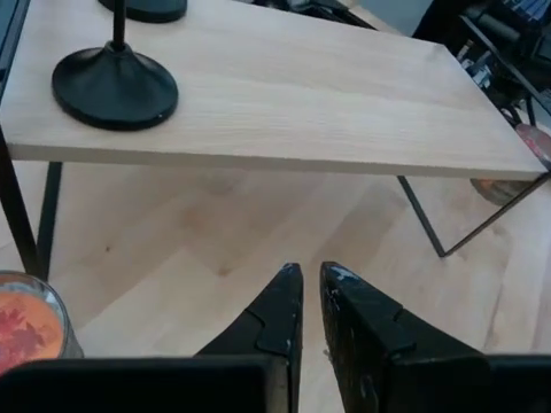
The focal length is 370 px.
Question: Which is closer to where the photo was taken from, pixel 305,178 or pixel 263,381?
a. pixel 305,178
b. pixel 263,381
Answer: b

Question: How far back from the lens is pixel 33,356?
a. 58 mm
b. 201 mm
c. 108 mm
Answer: b

Question: Relative to the camera, is pixel 79,294 farther off than pixel 0,173?
a. No
b. Yes
Answer: b

Question: Looking at this photo, what's the depth of pixel 272,216?
a. 1043 mm
b. 401 mm
c. 646 mm
Answer: b

Question: need distance pixel 272,216 to pixel 79,294
a. 196 mm
b. 123 mm
Answer: a

Question: Estimate the camera's range to pixel 77,92.
a. 93 mm
b. 203 mm
c. 20 mm
d. 43 mm
Answer: b

